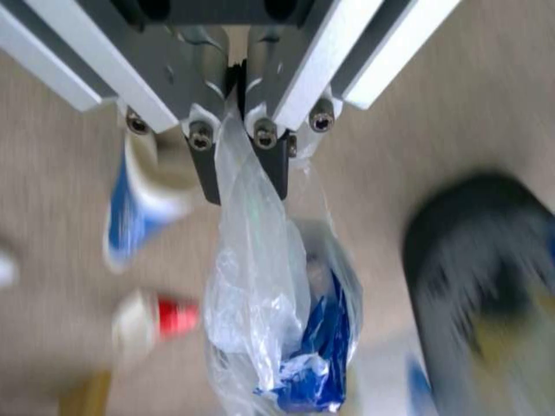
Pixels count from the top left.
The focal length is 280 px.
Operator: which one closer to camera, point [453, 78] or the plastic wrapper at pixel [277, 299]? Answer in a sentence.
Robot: That would be the plastic wrapper at pixel [277, 299].
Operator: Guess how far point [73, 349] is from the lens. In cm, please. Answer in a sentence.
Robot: That's 55.2 centimetres.
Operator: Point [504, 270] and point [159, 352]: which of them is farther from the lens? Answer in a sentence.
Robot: Point [159, 352] is deeper.
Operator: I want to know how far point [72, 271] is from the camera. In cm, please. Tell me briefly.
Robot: 38.2 centimetres.
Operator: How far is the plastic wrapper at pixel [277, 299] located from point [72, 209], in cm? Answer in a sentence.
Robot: I get 30.7 centimetres.
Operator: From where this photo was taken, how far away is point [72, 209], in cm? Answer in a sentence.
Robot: It's about 30.6 centimetres away.
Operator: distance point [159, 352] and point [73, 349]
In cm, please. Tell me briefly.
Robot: Somewhere around 16.2 centimetres.
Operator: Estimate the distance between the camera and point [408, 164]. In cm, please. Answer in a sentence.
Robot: It's about 31.8 centimetres away.
